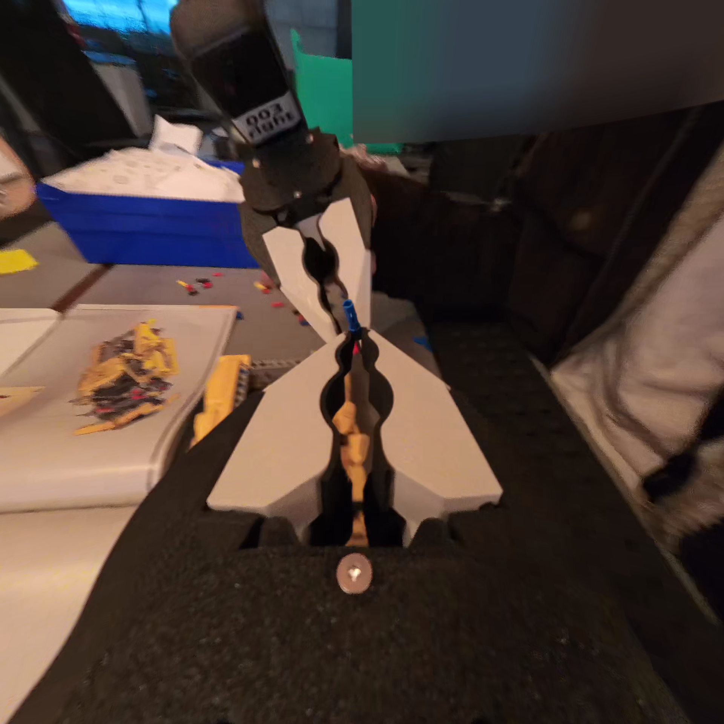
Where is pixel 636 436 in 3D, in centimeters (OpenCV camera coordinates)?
(22.9, 6.2, 25.4)

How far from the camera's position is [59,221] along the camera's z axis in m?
0.406

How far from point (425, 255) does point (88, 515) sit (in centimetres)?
34.5

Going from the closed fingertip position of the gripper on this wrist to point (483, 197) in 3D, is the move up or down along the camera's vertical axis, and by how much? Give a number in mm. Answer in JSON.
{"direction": "up", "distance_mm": 588}

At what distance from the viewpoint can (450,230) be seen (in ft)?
1.042

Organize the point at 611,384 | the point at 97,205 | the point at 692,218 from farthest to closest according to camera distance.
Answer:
1. the point at 97,205
2. the point at 611,384
3. the point at 692,218

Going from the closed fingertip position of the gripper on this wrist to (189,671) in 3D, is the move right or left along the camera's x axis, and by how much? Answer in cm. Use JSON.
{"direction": "left", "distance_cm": 2.3}

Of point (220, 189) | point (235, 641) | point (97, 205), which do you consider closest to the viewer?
point (235, 641)

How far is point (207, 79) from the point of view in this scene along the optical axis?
5.92 inches

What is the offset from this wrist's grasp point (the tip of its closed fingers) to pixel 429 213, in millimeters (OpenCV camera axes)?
(68, -135, 155)

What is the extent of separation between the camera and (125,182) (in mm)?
434

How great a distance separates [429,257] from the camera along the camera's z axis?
1.062 ft

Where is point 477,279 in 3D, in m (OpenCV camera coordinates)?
(0.130, -0.092, 0.342)

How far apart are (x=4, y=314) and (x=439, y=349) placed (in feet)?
1.652

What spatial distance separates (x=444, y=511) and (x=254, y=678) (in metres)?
0.041

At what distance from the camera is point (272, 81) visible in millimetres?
164

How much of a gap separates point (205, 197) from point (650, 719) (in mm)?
559

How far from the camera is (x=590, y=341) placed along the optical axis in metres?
0.304

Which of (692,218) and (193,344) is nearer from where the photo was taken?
(692,218)

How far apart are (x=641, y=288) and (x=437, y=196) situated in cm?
19.7

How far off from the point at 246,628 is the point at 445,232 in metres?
0.339

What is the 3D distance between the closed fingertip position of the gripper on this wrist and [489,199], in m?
1.184

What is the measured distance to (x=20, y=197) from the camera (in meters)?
0.294

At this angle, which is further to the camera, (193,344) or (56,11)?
(56,11)

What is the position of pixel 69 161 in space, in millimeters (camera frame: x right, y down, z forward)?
(-768, -527, 799)

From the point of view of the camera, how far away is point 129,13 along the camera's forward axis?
4.151 meters

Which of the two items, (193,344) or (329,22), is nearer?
(193,344)
